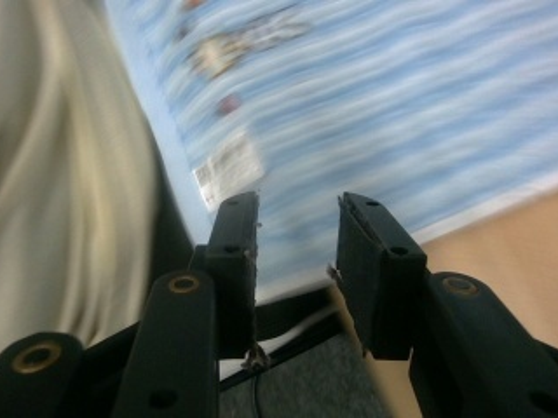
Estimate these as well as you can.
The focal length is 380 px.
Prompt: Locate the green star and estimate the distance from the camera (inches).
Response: I don't see any green star in this image.

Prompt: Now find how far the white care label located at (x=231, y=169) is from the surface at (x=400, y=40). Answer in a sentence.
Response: The surface at (x=400, y=40) and the white care label located at (x=231, y=169) sit about 4.3 inches from each other.

